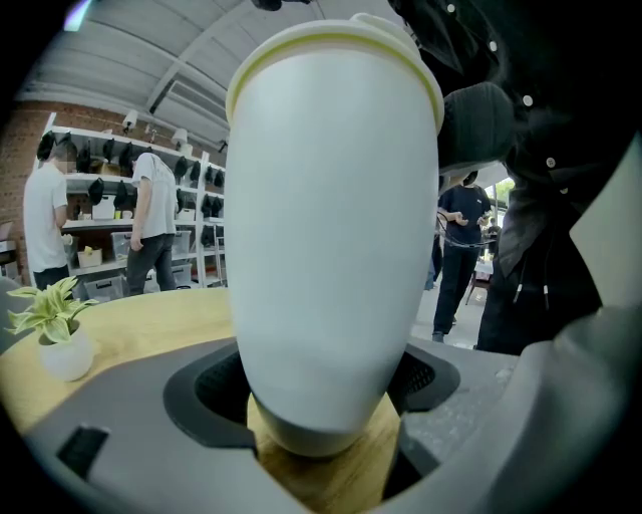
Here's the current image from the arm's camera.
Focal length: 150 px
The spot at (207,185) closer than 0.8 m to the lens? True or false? False
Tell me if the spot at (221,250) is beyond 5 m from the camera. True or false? False
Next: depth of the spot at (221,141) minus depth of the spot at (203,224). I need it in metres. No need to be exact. 0.3 m
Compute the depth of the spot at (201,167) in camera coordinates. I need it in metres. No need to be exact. 1.5 m
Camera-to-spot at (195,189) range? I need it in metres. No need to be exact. 1.5 m
